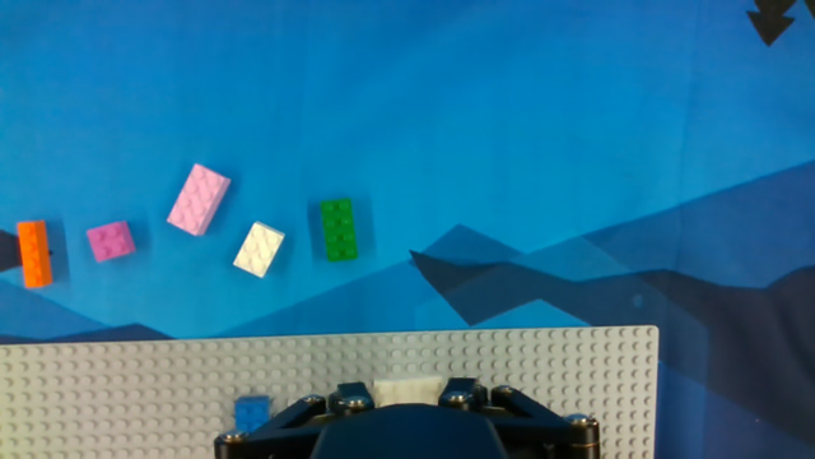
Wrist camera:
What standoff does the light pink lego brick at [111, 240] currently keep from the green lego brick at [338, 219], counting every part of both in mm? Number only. 95
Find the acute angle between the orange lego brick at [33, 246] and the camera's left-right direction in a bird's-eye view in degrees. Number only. 86
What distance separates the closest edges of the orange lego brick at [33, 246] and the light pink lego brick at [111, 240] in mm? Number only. 25
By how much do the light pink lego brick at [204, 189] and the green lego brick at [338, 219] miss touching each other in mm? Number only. 46
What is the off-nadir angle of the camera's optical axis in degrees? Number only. 6
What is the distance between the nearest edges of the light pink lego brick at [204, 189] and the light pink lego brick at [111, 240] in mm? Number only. 23
